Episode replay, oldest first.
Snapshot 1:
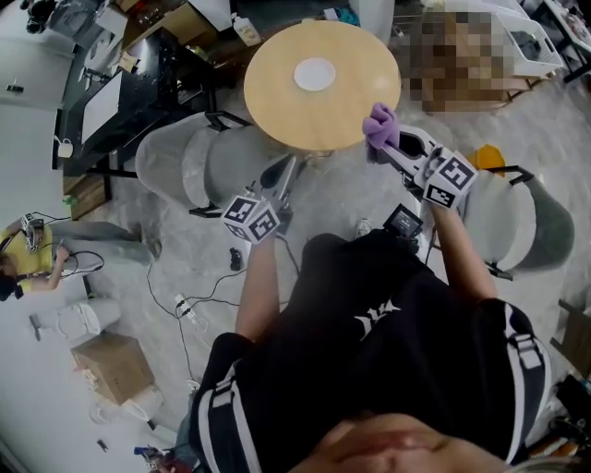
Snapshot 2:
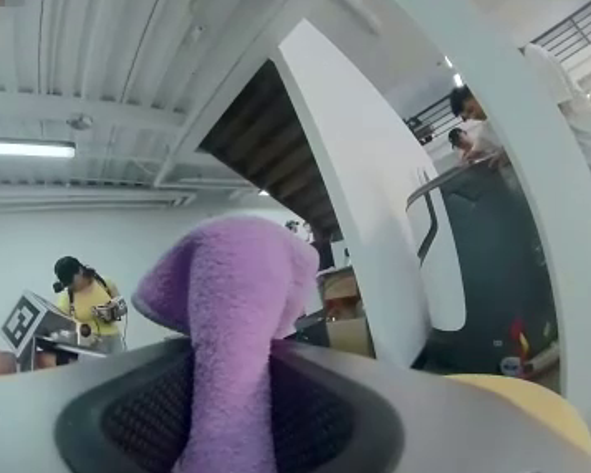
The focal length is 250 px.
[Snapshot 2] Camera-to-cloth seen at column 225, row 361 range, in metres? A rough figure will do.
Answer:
approx. 0.1 m
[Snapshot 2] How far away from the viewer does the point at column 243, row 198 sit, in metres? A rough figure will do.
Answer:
approx. 4.6 m
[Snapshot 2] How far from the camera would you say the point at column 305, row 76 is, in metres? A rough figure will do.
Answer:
approx. 1.6 m
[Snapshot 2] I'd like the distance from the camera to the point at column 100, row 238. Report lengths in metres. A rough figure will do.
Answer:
approx. 2.7 m
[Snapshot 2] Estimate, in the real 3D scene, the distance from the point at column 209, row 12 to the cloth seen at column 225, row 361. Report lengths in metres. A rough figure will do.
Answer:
approx. 2.0 m
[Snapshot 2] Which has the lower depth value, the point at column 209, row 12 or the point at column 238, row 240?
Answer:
the point at column 238, row 240
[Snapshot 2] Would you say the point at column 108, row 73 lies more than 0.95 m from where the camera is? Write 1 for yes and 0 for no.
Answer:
1
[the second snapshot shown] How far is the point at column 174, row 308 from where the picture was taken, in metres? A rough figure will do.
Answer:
approx. 0.1 m
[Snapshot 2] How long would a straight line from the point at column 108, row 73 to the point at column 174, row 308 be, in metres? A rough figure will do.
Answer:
approx. 2.2 m
